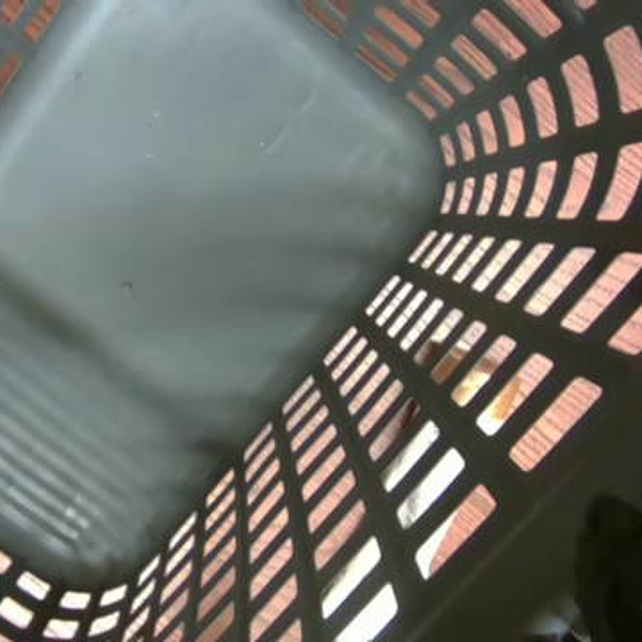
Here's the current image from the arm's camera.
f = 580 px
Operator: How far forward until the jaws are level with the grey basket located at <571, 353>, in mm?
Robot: 64 mm
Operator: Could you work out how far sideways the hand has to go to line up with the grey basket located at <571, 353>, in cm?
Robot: right 8.3 cm
